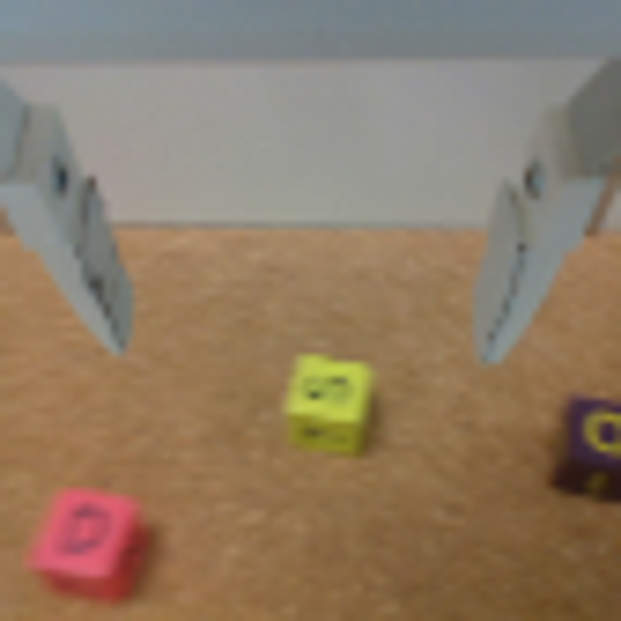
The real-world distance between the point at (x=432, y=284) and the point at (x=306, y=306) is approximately 7.6cm.
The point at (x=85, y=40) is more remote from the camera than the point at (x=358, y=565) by 17.0cm.
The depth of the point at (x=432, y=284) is 46.2cm.
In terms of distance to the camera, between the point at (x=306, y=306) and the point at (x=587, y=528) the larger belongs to the point at (x=306, y=306).
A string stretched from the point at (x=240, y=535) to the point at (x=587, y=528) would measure 16.5cm.
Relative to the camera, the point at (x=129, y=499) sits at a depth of 38.0cm.
